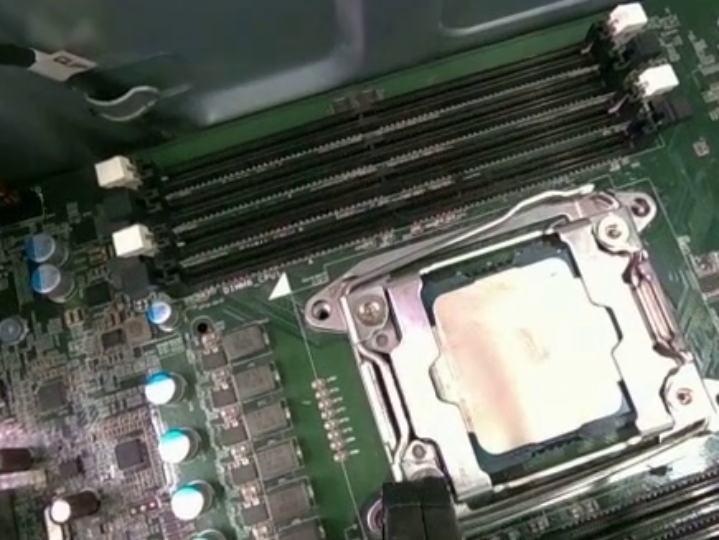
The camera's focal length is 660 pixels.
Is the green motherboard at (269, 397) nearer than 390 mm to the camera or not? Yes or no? Yes.
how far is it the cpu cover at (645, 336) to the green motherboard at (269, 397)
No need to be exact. About 99 mm.
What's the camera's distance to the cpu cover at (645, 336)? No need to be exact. About 168 mm.
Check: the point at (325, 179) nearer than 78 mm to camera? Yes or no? No.
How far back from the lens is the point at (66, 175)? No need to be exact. About 191 mm.
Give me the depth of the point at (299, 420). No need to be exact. About 173 mm.
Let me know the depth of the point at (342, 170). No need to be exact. About 186 mm.
